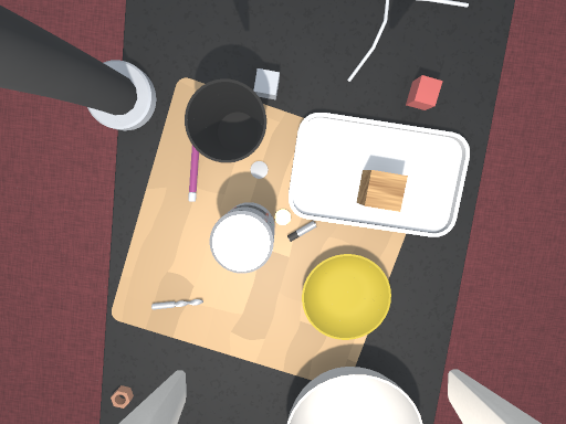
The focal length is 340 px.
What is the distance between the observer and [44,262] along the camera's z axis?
1.39 m

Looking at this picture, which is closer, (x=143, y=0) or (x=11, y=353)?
(x=143, y=0)

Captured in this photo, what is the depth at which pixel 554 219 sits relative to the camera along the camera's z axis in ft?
4.57

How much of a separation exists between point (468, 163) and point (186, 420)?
1.884ft

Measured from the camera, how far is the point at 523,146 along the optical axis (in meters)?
1.36

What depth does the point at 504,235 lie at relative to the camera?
1.40m

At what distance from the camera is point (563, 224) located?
1.40m

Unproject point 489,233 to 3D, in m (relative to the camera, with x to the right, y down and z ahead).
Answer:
(0.853, 0.089, 1.398)

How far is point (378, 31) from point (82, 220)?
134.2 cm

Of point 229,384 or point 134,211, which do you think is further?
point 229,384

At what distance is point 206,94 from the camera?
378mm

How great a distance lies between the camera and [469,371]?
147.2 centimetres

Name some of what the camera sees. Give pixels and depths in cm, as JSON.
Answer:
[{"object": "can", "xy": [243, 237], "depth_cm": 38.5}, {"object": "cup", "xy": [226, 120], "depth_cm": 47.3}, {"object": "bowl", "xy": [346, 297], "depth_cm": 50.6}, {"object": "block", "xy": [381, 190], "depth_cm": 44.0}, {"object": "coin", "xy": [282, 216], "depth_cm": 49.2}, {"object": "battery", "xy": [302, 231], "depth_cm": 48.6}]

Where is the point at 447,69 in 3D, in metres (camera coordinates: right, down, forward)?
(0.229, -0.200, 0.472)

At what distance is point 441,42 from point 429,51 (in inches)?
0.79

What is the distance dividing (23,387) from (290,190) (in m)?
1.69

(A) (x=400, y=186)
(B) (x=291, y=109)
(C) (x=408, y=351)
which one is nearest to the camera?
(A) (x=400, y=186)

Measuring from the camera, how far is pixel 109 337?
20.25 inches
